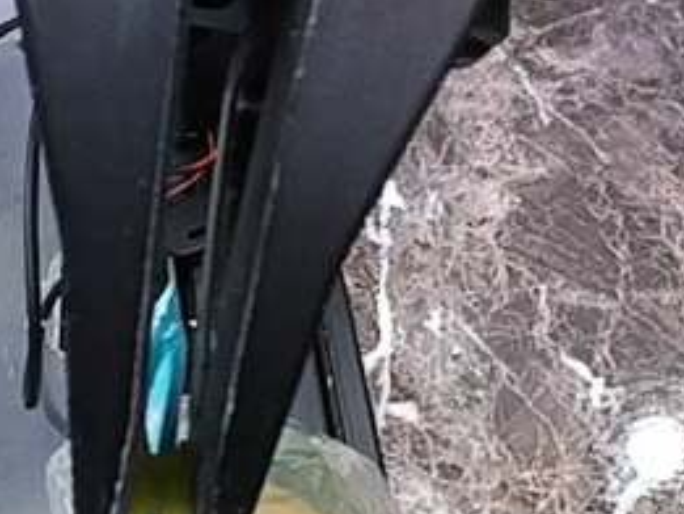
- Please report the distance between the lens and the point at 331,53. (in inches) Just the number.
= 3.1
- i need the depth for the point at 397,329
(in inches) Just the number.
= 14.3
- How much distance lies between the point at 397,329 and the point at 551,413, point to point, in inches? Just the number.
= 3.0
